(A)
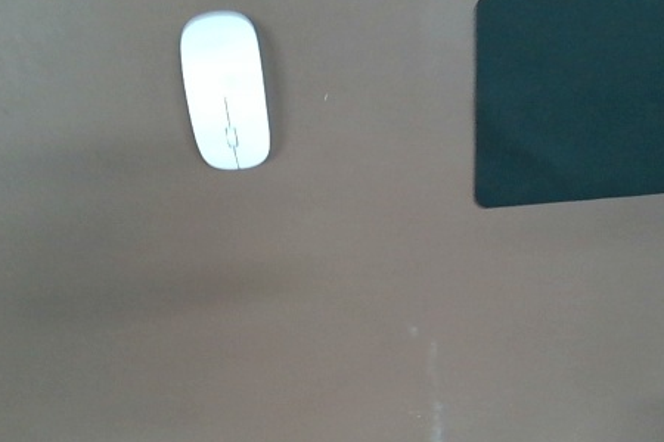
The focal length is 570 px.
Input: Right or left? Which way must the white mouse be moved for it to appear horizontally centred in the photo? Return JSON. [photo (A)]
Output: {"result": "right"}
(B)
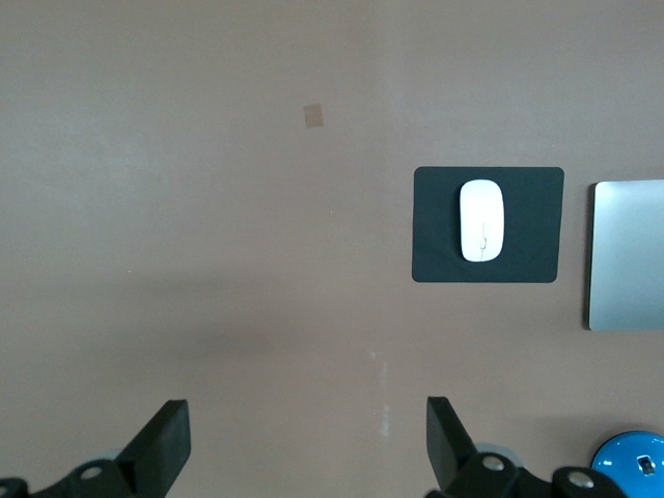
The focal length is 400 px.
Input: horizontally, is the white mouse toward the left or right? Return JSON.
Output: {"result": "right"}
